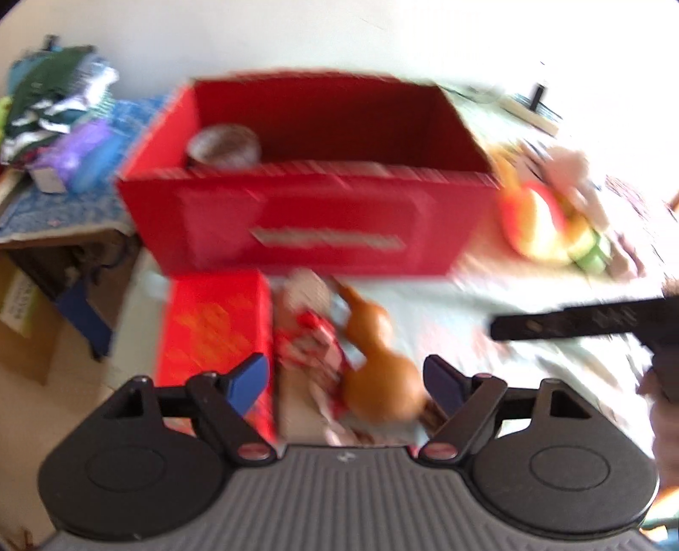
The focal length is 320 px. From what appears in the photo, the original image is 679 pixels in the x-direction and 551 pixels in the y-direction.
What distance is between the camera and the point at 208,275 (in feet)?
0.811

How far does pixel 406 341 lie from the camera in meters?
0.269

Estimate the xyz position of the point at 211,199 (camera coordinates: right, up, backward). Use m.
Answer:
(-0.091, 0.054, -0.208)

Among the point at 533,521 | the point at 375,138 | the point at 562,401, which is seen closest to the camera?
the point at 533,521

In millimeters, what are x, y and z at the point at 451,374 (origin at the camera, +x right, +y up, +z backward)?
(40, -35, -104)

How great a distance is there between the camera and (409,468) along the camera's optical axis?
55 mm

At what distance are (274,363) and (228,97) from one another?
301 millimetres

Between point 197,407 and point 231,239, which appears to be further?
point 231,239

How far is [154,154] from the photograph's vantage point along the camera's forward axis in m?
0.242

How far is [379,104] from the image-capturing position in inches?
12.75

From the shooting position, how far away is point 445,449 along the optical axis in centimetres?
5.9

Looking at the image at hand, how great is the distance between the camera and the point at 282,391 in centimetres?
21.8

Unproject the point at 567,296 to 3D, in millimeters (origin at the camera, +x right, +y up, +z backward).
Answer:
(285, -25, -320)

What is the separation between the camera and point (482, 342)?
0.268 metres

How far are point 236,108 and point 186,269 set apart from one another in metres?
0.201

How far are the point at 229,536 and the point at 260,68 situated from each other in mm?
666

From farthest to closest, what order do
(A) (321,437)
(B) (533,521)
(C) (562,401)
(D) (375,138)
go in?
(D) (375,138) → (A) (321,437) → (C) (562,401) → (B) (533,521)

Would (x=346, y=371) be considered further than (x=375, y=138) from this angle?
No

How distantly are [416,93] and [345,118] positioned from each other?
89mm

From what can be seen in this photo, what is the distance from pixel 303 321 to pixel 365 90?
26.0 centimetres

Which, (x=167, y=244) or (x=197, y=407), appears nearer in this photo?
(x=197, y=407)

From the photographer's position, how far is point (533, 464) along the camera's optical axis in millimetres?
49

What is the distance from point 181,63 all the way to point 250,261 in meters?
0.501
